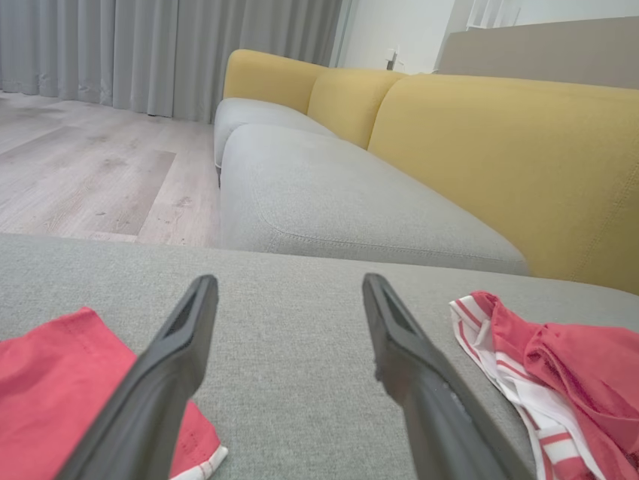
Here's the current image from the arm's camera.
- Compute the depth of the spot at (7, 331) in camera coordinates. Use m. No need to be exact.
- I'd estimate 0.20 m.
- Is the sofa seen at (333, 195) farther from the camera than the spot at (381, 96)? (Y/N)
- N
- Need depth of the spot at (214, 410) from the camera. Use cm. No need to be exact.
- I'd say 19 cm.
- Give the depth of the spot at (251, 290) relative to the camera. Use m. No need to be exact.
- Estimated at 0.31 m.
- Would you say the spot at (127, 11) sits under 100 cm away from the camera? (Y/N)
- N
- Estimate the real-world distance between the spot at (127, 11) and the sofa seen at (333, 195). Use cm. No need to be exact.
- Looks like 322 cm.
